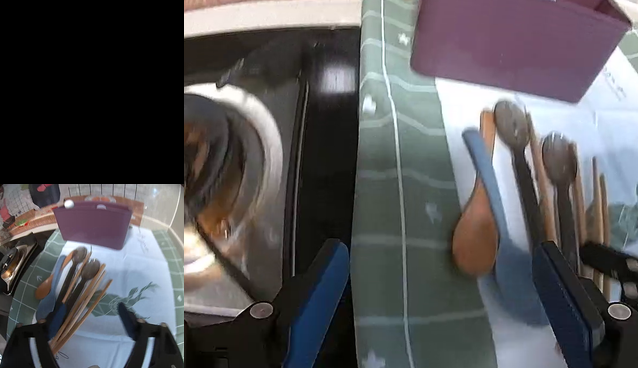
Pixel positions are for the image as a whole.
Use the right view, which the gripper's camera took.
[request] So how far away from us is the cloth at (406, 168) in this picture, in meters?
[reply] 0.221 m
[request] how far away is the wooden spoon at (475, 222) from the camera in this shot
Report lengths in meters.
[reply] 0.217 m
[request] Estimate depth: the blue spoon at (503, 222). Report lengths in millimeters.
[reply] 220 mm
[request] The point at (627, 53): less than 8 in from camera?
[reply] nope
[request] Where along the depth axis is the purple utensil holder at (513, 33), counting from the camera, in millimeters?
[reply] 239 mm
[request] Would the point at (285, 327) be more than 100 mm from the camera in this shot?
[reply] nope
